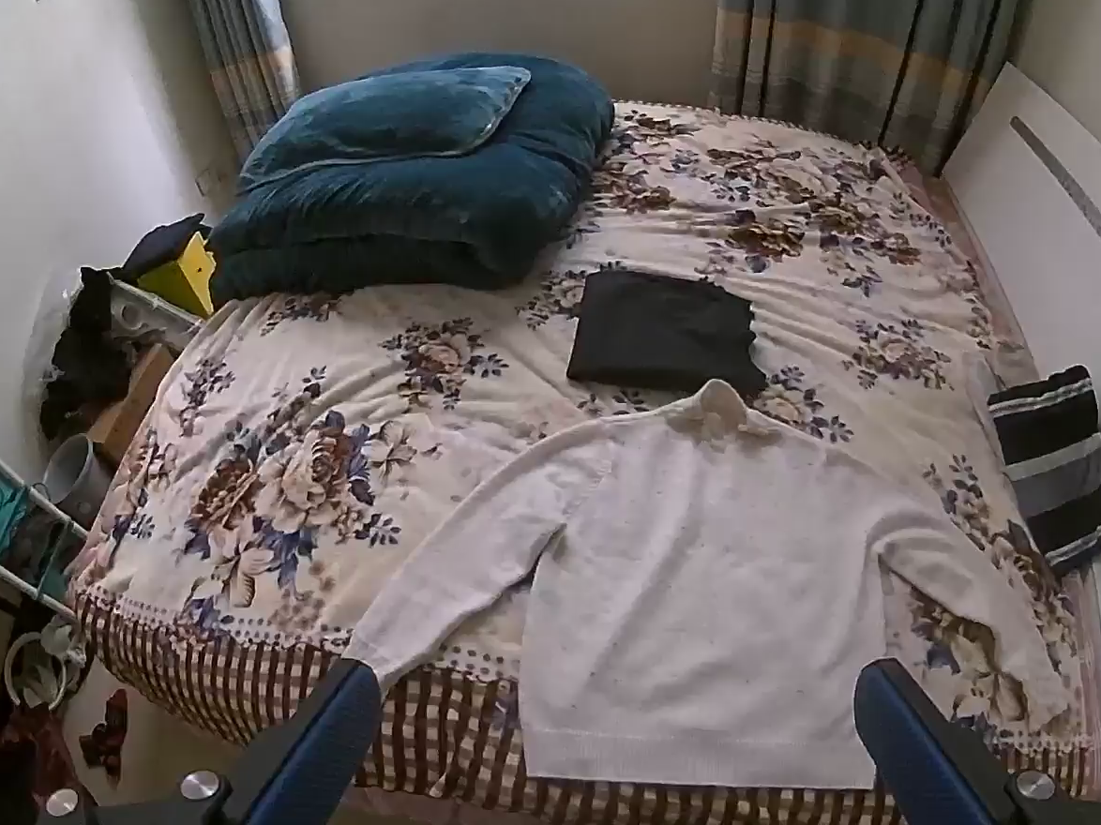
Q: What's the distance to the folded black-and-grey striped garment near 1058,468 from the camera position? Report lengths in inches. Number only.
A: 31.5
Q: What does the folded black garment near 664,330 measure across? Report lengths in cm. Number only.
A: 30.0
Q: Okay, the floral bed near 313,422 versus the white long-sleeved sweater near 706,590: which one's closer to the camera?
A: white long-sleeved sweater
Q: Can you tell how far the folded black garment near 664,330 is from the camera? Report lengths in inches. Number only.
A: 37.7
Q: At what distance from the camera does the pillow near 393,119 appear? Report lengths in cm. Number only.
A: 95.1
